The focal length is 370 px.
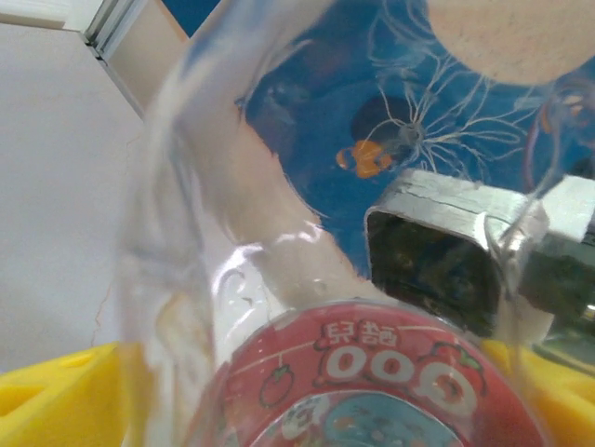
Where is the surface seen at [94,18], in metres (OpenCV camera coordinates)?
(-0.357, -0.359, 0.635)

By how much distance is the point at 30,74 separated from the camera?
50.4 centimetres

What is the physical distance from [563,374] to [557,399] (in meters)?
0.01

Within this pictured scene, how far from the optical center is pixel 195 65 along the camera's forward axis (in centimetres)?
63.3

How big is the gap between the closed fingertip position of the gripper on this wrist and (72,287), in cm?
40.7

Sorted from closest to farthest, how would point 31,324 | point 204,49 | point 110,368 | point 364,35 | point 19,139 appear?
point 110,368
point 31,324
point 19,139
point 364,35
point 204,49

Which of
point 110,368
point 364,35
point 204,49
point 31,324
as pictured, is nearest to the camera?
point 110,368

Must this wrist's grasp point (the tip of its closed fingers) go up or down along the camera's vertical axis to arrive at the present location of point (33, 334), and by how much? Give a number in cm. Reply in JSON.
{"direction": "down", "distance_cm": 7.6}

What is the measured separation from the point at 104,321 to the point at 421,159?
18.99 inches

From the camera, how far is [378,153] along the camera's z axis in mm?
578

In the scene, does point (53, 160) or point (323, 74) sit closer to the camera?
point (53, 160)

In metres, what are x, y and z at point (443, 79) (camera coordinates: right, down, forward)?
(0.205, -0.201, 0.511)

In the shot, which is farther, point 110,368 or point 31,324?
point 31,324

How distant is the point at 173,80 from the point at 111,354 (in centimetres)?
67.2

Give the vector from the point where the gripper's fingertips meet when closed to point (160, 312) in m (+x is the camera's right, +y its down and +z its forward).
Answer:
(-0.180, 0.081, 0.378)

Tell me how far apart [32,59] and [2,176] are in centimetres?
21.6

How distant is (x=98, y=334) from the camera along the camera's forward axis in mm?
404

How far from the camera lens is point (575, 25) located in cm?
44.7

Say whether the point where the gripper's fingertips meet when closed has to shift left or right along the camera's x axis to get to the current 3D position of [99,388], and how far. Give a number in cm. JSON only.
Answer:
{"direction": "left", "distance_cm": 4.4}

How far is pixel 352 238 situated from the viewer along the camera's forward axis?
644 millimetres

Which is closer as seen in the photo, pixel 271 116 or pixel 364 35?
pixel 364 35

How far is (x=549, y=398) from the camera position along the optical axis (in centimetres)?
6.4

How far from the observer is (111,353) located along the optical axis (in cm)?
8.3

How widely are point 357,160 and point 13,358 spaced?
0.50 meters

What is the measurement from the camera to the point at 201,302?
524mm

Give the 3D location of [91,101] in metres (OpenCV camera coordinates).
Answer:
(-0.320, -0.187, 0.562)

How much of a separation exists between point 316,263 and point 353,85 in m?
0.31
